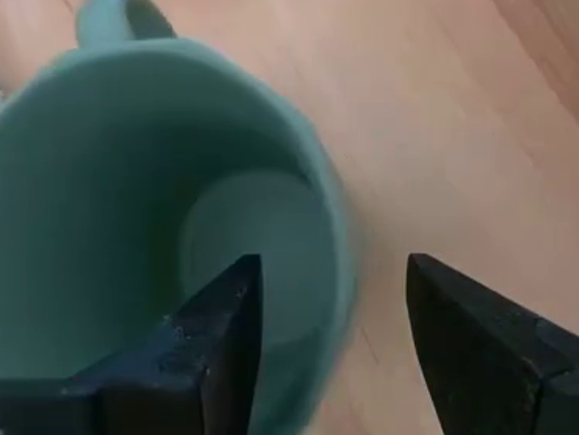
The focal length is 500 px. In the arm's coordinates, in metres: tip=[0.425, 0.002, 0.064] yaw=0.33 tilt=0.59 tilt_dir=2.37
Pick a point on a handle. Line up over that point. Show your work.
Handle: at (118, 13)
Spot straight below the gripper: (379, 270)
Offset right in the image: about -0.049 m
Offset up in the image: about 0.060 m
Image right, in the arm's axes = (cos(yaw), sin(yaw)) = (cos(0.33), sin(0.33)) = (0.946, 0.324)
Image up, in the arm's axes = (-sin(yaw), cos(yaw)) = (-0.324, 0.946)
Move = offset right * image right + offset up * image up = -0.049 * (0.946, 0.324) + 0.060 * (-0.324, 0.946) = (-0.066, 0.041) m
Goal = tip + move = (0.425, 0.002) + (-0.066, 0.041) = (0.359, 0.043) m
Distance to move = sqrt((-0.066)^2 + 0.041^2) = 0.078 m
Lined up to begin with (within 0.02 m)? 0.078 >= 0.02, so no
